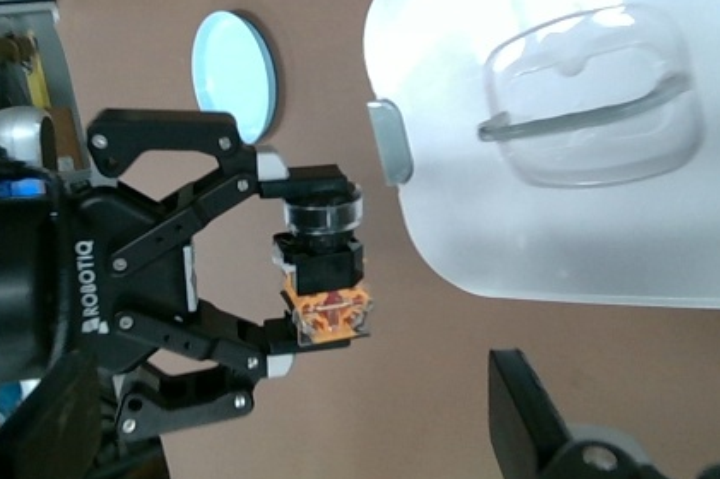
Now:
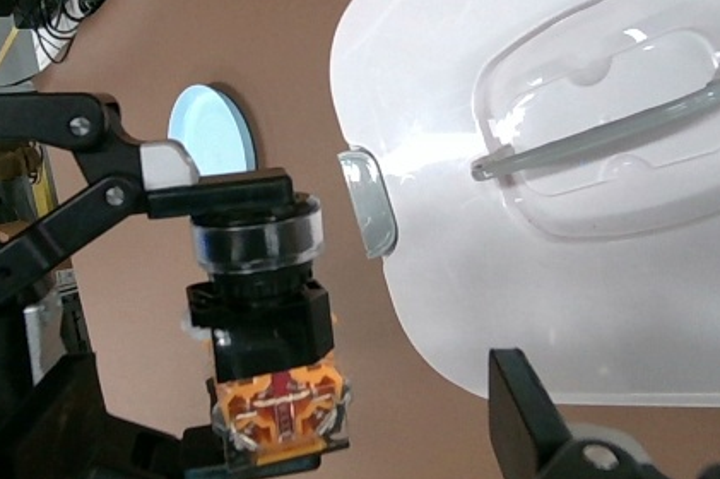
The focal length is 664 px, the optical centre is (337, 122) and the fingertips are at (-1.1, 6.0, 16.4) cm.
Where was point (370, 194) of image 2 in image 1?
[392, 137]
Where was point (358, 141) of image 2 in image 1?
[385, 95]
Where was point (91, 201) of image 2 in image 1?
[229, 188]
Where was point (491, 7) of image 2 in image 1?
[501, 5]
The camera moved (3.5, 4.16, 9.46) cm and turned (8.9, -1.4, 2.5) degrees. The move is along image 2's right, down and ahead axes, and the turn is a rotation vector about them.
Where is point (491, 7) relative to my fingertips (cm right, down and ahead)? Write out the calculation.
In image 1: (501, 5)
Lens distortion: small
Corrected for the turn = (501, 5) rotated by (-8.9, 1.4, -2.5) degrees = (513, 102)
Shift in y = 102 - 7 = 95 px
Pixels from centre = 102 - 122 = -20 px
Depth = (focal length · move down - pixels from centre · move ahead) / shift = (664 · 4.16 - (-20) · 9.46) / 95 = (2762.24 - (-189.2)) / 95 = 2951.44 / 95 = 31.1 cm
Right of the camera = (x - centre x) · depth / focal length = (491 - 337) · 31.1 / 664 = 7.2 cm
Down from the camera = (y - centre y) · depth / focal length = (7 - 122) · 31.1 / 664 = -5.4 cm
From the fingertips = (right, down, depth) - fingertips = (7.2, -5.4, 31.1) - (-1.1, 6.0, 16.4) = (8.3, -11.4, 14.7) cm
Between the fingers? no
